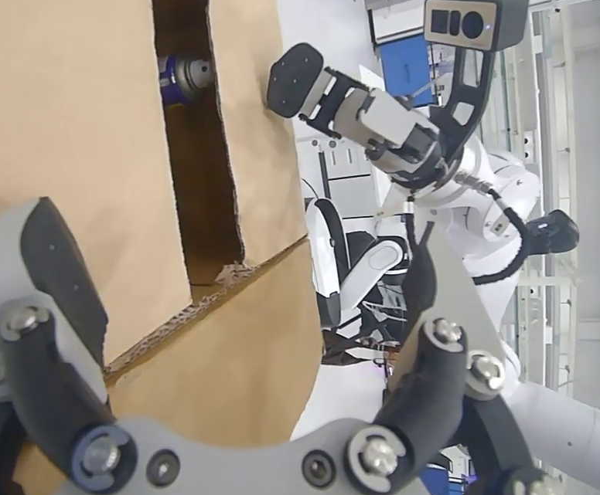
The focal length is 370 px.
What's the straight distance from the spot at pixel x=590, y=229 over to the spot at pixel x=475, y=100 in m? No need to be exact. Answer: 9.5 m.
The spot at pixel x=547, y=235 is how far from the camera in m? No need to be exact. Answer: 1.9 m.
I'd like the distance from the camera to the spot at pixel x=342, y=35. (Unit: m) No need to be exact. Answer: 4.6 m.
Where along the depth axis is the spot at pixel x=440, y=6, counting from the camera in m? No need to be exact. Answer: 0.3 m.
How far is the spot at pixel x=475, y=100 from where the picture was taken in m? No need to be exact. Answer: 0.3 m.
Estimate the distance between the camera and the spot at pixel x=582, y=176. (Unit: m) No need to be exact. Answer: 7.8 m.
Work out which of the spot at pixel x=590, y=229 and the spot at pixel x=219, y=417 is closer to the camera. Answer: The spot at pixel x=219, y=417.
